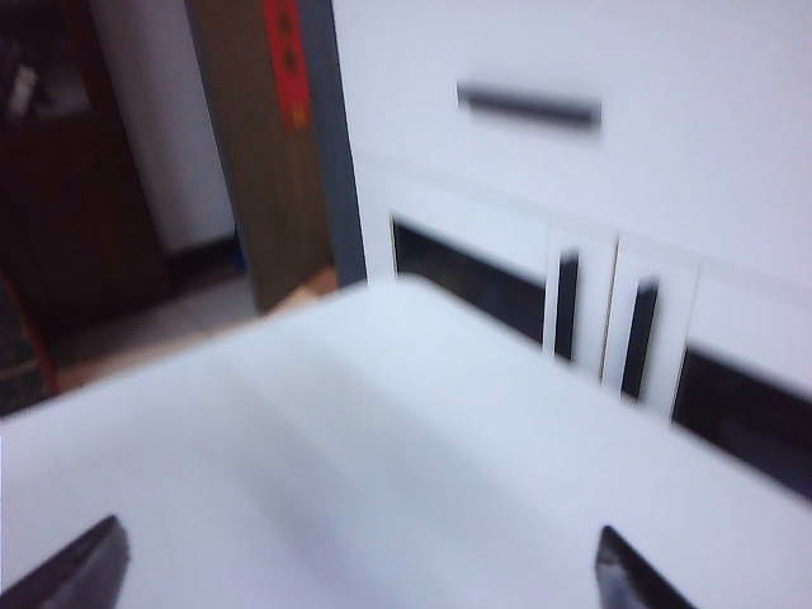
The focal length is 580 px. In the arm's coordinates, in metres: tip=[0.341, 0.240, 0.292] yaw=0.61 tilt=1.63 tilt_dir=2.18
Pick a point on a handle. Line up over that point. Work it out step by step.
Handle: at (647, 291)
Where the gripper would land: below the image
Error right in the image ≈ 0.179 m
Error up in the image ≈ 0.350 m
Image right, in the arm's axes = (cos(yaw), sin(yaw)) = (cos(0.61), sin(0.61)) = (0.820, 0.573)
Image up, in the arm's axes = (-sin(yaw), cos(yaw)) = (-0.573, 0.820)
Move = error right × image right + error up × image up = 0.179 × (0.820, 0.573) + 0.350 × (-0.573, 0.820) = (-0.054, 0.390) m
Target = tip + move = (0.341, 0.240) + (-0.054, 0.390) = (0.287, 0.630) m
Distance to move = √((-0.054)² + 0.390²) = 0.394 m
Already lined up (within 0.02 m)? 0.394 ≥ 0.02, so no
